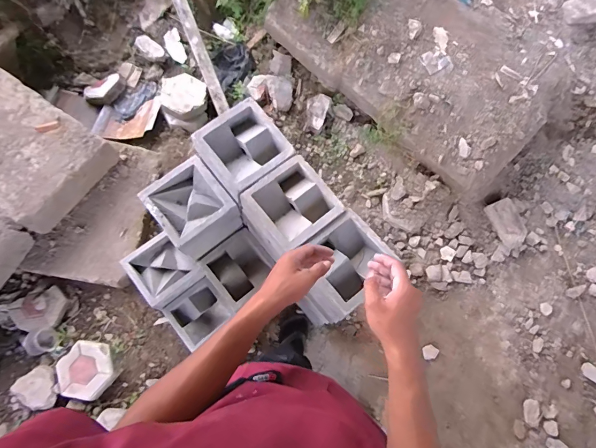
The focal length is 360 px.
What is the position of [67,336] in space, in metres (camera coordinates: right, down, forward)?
(-0.918, 0.446, 1.443)

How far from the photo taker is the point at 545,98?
1.49 m

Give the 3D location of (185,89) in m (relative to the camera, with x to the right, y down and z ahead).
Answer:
(-0.519, -0.617, 1.672)

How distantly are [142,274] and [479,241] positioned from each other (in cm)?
140.1

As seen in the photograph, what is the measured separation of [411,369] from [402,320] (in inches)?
2.38

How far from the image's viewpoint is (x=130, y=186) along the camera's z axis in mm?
1527

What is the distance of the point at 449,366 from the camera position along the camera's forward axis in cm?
151.8

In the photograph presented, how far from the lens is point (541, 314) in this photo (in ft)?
5.08

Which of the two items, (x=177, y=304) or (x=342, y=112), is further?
(x=342, y=112)

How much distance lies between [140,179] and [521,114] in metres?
1.60

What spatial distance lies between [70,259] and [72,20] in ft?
3.79

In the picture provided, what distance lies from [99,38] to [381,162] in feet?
4.99

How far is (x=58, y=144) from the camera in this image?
135.7 cm

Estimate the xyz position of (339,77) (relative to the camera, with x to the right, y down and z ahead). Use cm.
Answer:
(17.5, -61.5, 153.2)

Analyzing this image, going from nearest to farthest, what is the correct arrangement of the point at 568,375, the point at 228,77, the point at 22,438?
the point at 22,438, the point at 568,375, the point at 228,77

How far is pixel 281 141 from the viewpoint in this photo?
994 millimetres

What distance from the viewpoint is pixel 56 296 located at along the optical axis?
1.46m

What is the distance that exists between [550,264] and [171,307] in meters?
1.60

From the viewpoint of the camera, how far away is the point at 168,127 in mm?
1669

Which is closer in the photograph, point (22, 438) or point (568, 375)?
point (22, 438)

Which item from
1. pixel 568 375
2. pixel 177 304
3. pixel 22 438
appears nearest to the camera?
pixel 22 438

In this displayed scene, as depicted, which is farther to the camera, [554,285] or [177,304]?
[554,285]

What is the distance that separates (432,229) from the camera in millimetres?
1638
